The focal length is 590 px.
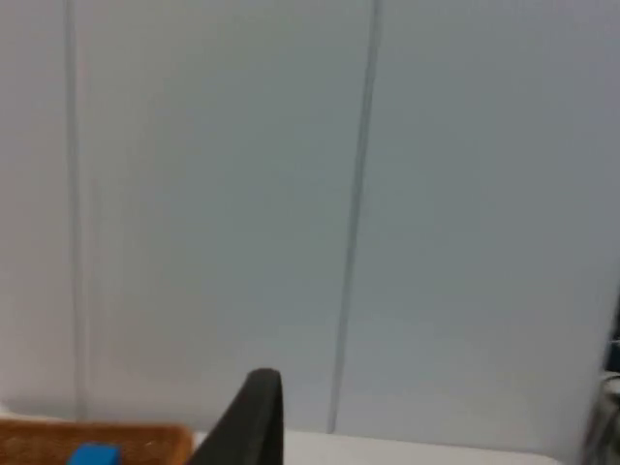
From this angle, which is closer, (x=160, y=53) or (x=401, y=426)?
(x=160, y=53)

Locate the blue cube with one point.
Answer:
(93, 453)

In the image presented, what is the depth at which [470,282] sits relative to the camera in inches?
32.59

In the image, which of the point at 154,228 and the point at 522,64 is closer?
the point at 522,64

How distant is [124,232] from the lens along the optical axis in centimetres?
83.0

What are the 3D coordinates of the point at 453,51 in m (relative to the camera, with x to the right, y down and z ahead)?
(0.177, -0.242, 0.726)

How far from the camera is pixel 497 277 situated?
821 millimetres

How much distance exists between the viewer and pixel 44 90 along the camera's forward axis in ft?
2.51

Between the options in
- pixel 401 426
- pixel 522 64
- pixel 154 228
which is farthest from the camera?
pixel 401 426

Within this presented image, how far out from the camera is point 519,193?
30.63 inches

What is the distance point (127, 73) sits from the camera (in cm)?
75.2

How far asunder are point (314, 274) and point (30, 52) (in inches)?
18.34

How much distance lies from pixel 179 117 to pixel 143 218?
0.496 ft

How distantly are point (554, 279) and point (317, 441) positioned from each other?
1.397 feet

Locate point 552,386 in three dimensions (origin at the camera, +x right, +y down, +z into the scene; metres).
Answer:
(0.357, 0.200, 0.872)

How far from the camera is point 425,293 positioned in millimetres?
839

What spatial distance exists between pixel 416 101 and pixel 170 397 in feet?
1.89

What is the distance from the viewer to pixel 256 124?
764mm
